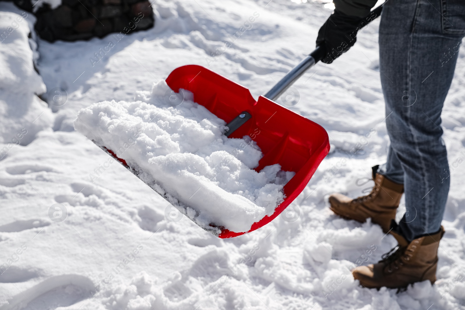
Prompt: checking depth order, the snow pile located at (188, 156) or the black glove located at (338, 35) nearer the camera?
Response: snow pile

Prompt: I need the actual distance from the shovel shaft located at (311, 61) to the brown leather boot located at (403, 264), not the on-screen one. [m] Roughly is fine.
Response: 0.6

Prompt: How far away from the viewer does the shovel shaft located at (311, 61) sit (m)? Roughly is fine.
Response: 1.4

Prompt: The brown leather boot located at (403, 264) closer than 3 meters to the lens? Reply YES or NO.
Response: YES

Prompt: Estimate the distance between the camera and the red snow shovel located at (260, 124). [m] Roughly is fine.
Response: 1.3

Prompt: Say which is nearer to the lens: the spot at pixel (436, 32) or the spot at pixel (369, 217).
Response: spot at pixel (436, 32)

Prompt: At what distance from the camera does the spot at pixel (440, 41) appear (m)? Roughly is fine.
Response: 1.1

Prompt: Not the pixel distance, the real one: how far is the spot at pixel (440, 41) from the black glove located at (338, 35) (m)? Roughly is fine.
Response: 0.3

